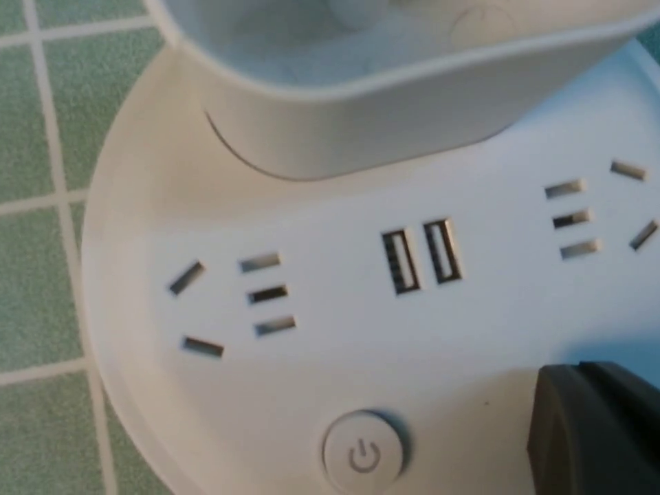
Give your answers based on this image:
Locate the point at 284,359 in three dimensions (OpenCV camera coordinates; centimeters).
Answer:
(-0.9, 2.1, 11.6)

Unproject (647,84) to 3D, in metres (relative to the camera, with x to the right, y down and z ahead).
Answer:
(0.064, -0.033, 0.125)

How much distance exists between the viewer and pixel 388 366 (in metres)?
0.117

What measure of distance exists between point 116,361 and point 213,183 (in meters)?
0.038

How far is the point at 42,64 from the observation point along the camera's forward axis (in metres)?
0.146

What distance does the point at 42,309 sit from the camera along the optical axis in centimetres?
14.4

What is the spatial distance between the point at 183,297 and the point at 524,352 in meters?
0.065

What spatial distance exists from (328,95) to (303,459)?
7.4cm

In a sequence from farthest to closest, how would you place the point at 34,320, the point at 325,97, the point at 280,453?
the point at 34,320, the point at 280,453, the point at 325,97

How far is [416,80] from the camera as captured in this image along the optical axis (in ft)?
0.226

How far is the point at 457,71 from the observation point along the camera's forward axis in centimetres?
6.9

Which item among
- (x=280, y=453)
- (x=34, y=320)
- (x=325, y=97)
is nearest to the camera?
(x=325, y=97)

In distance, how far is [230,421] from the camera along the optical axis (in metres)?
0.115

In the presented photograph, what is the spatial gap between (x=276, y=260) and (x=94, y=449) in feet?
0.221

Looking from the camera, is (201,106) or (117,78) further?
(117,78)

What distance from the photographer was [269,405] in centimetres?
11.5

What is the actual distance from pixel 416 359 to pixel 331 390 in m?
0.017

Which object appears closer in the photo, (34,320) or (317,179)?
(317,179)

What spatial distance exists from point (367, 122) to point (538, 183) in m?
0.052

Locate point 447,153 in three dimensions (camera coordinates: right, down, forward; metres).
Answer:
(0.023, -0.018, 0.119)

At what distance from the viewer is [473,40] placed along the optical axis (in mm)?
122

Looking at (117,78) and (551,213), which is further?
(117,78)

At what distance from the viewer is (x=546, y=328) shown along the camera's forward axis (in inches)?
4.67
